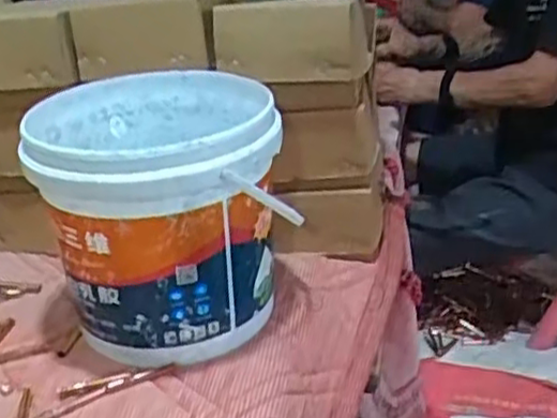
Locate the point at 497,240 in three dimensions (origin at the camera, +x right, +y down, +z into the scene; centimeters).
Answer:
(39.3, 5.7, 134.3)

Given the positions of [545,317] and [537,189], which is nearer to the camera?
[537,189]

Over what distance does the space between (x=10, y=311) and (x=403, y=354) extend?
1.917 feet

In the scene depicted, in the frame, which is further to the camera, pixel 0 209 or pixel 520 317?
pixel 520 317

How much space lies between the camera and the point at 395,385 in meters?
1.09

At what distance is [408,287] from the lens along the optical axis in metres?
1.07

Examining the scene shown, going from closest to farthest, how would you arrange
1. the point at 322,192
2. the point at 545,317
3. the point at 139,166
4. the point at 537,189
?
the point at 139,166 → the point at 322,192 → the point at 537,189 → the point at 545,317

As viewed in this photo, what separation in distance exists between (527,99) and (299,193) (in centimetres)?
68.6

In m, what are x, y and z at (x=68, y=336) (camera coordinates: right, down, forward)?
(-0.184, 0.111, 0.659)

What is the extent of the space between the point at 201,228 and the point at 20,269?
318 millimetres

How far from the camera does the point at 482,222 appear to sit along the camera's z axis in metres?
1.30

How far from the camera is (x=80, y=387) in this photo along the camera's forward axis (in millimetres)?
594

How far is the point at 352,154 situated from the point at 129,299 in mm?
288

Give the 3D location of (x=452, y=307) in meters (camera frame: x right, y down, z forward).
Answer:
(0.363, 0.204, 1.561)

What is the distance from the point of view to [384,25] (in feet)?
4.46

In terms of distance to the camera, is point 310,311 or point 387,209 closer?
point 310,311

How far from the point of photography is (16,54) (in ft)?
2.35

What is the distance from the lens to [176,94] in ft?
2.30

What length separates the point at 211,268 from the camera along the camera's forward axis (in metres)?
0.60

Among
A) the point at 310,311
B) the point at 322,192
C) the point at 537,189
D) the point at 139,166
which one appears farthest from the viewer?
the point at 537,189

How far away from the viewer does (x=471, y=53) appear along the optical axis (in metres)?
1.68

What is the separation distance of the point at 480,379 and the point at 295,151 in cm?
79.9

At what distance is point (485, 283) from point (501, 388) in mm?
331
